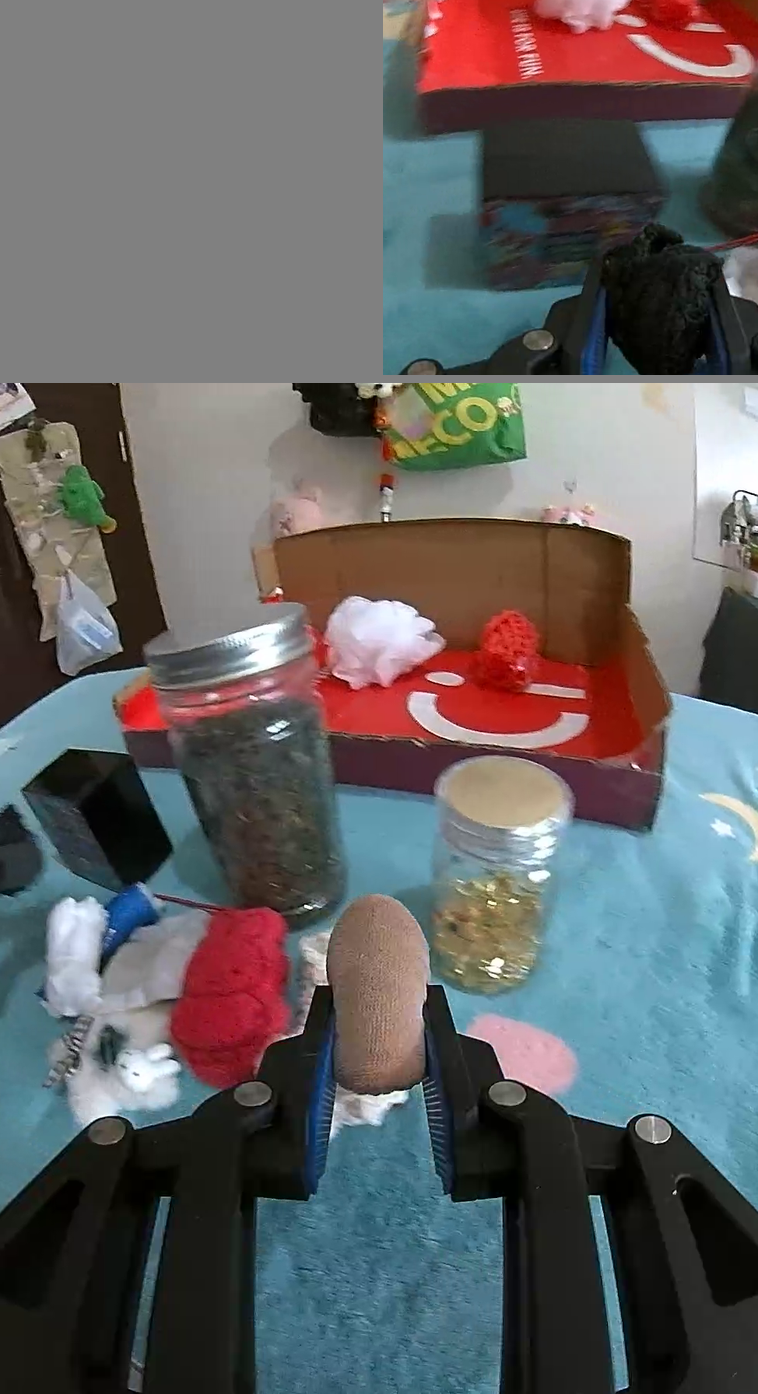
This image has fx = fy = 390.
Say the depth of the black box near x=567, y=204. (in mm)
136 mm
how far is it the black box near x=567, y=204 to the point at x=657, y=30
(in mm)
324 mm
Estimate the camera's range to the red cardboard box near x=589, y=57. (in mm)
320 mm
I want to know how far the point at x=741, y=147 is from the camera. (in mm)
178 mm
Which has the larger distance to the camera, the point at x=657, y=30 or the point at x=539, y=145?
the point at x=657, y=30
